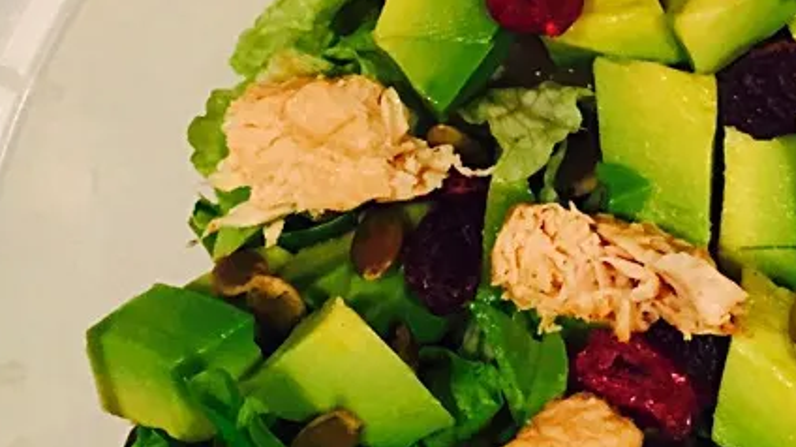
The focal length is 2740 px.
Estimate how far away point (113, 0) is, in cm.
30.8
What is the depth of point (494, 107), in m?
0.315
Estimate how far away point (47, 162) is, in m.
0.307
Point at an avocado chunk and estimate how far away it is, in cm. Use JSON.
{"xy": [776, 399], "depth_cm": 29.9}
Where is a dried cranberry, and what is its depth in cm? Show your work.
Pixel: (639, 382)
Edge pixels: (579, 350), (699, 416)
Apparent span = sqrt((699 - 579)**2 + (416 - 350)**2) = 137 px
True span ~ 1.5 cm
Depth = focal length * true span / apparent span = 2740 * 1.5 / 137 = 30.0 cm
